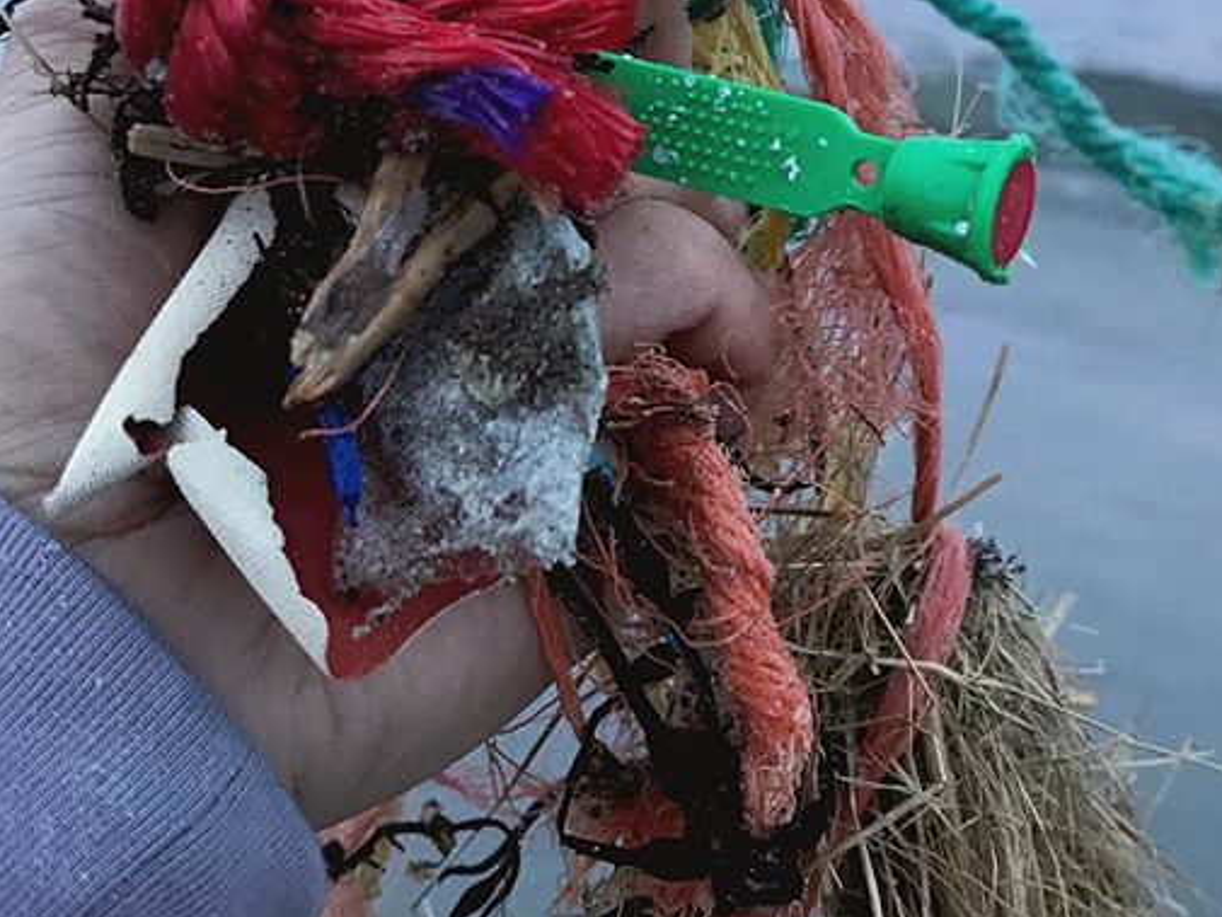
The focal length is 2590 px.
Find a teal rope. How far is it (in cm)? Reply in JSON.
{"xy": [1078, 112], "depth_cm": 39.1}
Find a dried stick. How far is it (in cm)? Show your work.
Pixel: (383, 274)
Opposite edges: (284, 402), (506, 177)
Apparent span = √((506 - 284)² + (402 - 177)²) = 316 px
Actual span ≈ 3.7 cm
Depth = focal length × actual span / apparent span = 2590 × 3.7 / 316 = 30.3 cm
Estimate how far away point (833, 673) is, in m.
0.420
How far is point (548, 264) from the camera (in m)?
0.312
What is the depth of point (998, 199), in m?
0.310
